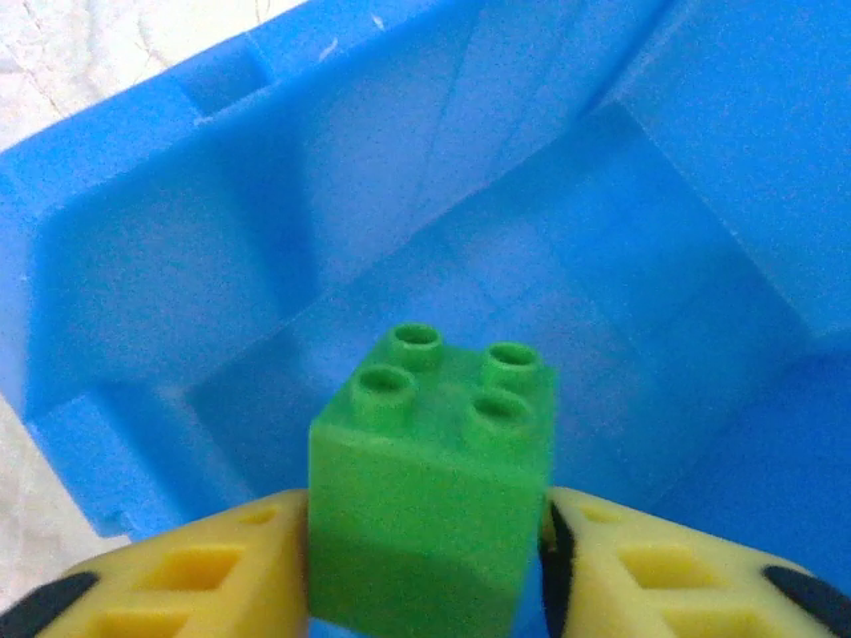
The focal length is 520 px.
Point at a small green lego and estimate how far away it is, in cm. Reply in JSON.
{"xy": [432, 444], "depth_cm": 7.2}
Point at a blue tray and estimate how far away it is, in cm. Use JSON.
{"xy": [604, 182], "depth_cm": 20.8}
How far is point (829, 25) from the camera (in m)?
0.150
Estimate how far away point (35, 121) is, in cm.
18.0
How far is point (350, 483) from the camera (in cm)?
7.4
